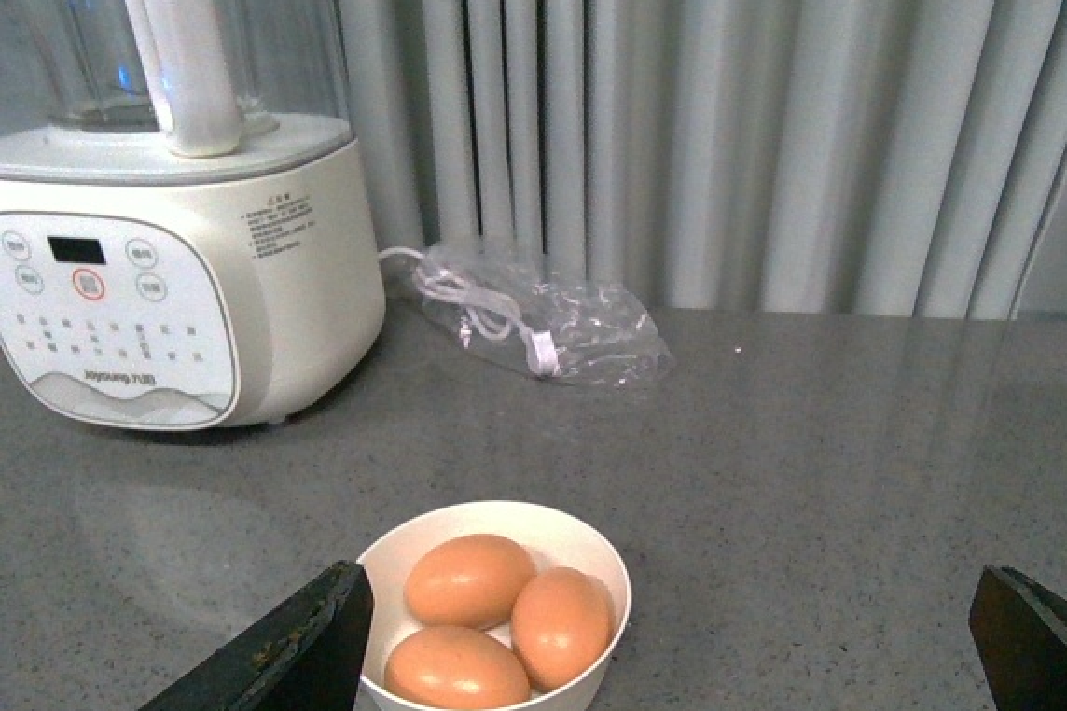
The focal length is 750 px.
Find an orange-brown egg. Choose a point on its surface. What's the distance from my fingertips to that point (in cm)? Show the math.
Where the fingertips would meet: at (656, 586), depth ≈ 10.0 cm
Orange-brown egg: at (467, 583), depth ≈ 32.0 cm
Forward = object depth − fingertip depth = 32.0 − 10.0 = 22.0 cm
Right of the fingertips ≈ -6.4 cm
Down from the fingertips ≈ 4.8 cm
Straight-line distance = √(forward² + right² + down²) = √(22.0² + (-6.4)² + 4.8²) = 23.4 cm
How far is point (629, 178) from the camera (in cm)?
64.7
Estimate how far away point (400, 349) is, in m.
0.608
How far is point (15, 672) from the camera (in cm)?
32.3
